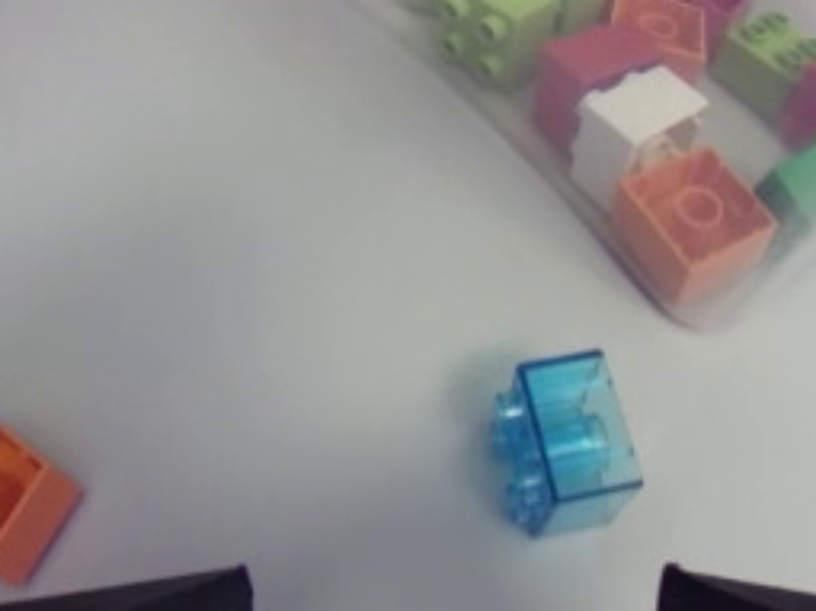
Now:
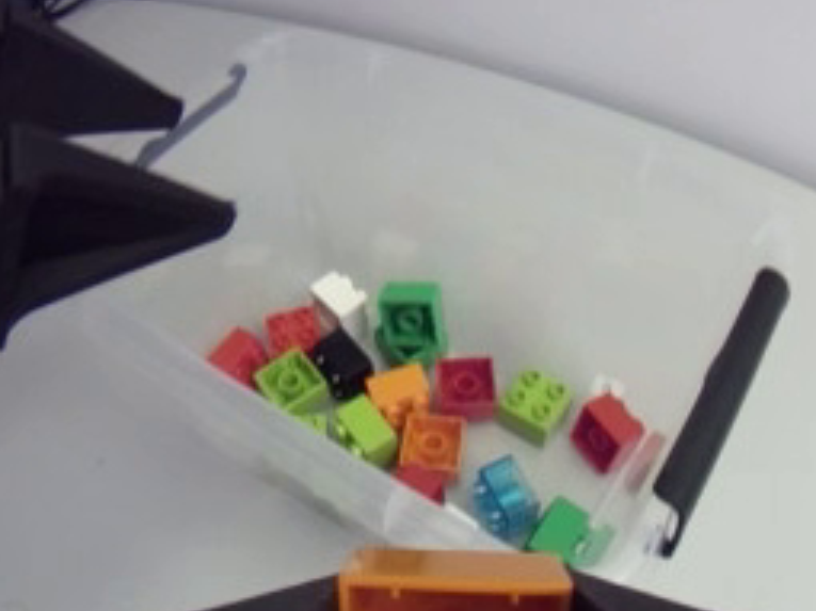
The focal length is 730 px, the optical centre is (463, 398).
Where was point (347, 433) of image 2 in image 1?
out of view
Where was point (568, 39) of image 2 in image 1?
out of view
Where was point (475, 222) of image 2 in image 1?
out of view
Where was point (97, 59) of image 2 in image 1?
out of view
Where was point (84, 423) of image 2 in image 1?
out of view
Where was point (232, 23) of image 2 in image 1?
out of view
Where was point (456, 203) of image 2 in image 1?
out of view
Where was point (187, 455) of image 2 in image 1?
out of view
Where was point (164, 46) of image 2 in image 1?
out of view
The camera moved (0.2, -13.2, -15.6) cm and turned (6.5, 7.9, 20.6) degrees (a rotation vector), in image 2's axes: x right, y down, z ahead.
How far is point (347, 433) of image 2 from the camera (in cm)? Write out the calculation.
Same point in image 1: out of view, so can't triangulate
Depth ≈ 38.2 cm
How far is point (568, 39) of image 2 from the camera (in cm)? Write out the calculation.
Same point in image 1: out of view, so can't triangulate
Depth ≈ 56.0 cm
